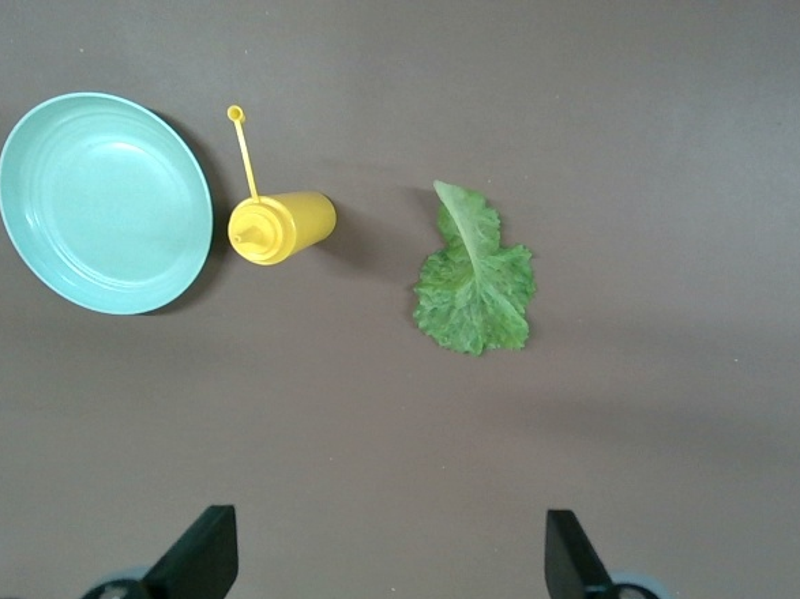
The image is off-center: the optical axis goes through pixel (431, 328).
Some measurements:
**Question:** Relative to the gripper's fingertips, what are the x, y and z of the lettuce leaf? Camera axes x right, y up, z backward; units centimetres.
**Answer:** (5.1, 9.7, -32.6)

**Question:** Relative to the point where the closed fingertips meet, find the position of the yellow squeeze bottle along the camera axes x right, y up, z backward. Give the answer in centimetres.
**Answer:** (-9.6, 12.7, -18.9)

